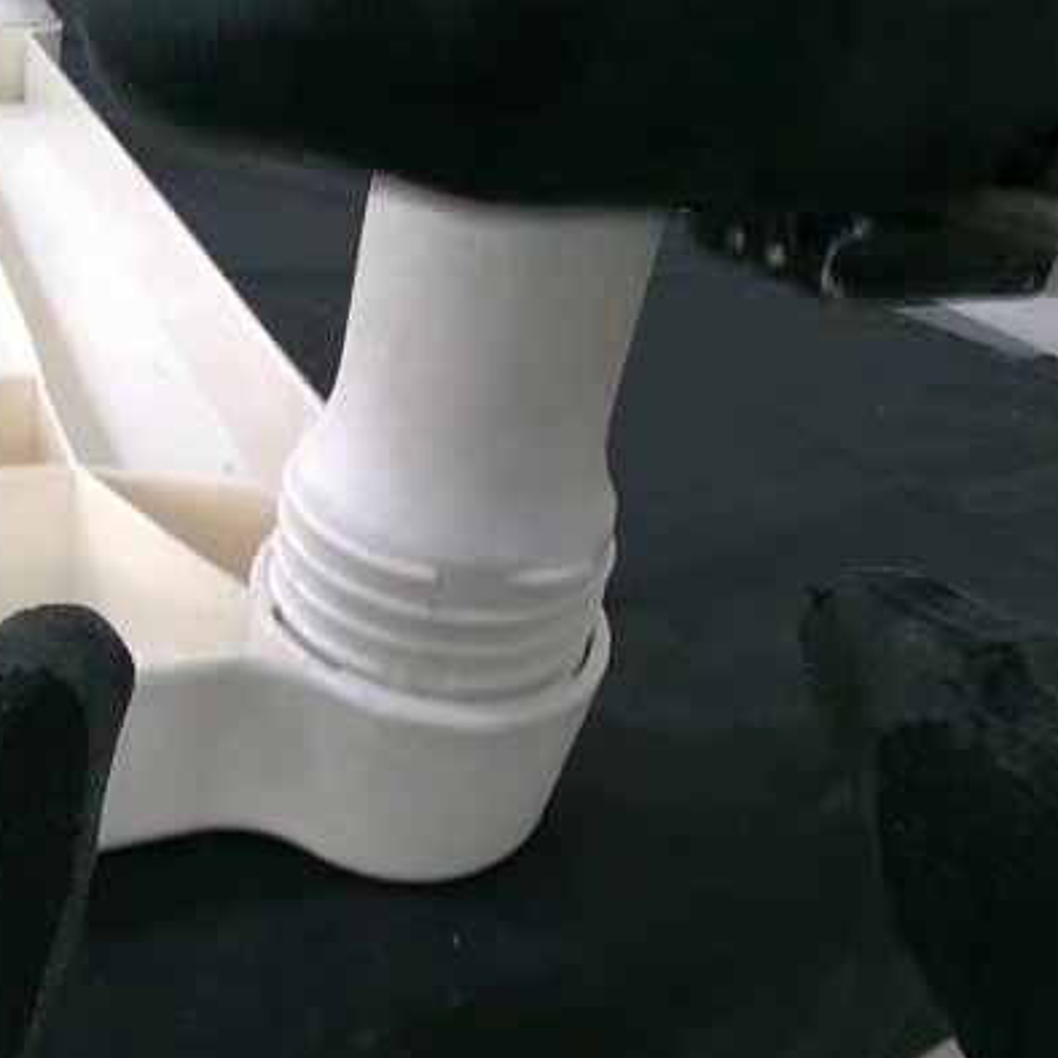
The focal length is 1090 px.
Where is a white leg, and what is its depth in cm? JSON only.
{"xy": [439, 554], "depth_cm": 14.7}
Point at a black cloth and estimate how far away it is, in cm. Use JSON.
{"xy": [769, 479], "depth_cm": 35.1}
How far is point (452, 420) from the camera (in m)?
0.140
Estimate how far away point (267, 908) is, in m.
0.172
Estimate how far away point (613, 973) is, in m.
0.178
